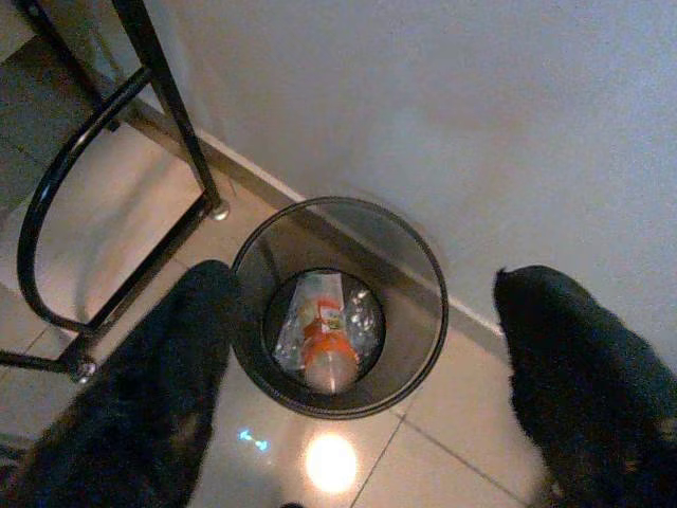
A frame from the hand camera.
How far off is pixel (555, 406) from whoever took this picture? 0.074 m
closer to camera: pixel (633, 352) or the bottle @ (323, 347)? Pixel (633, 352)
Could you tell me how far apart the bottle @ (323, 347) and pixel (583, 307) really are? 0.510 m
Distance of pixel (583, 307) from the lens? 0.077 m
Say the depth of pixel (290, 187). 0.665 m
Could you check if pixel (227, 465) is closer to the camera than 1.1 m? Yep
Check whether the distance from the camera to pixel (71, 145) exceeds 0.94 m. Nope
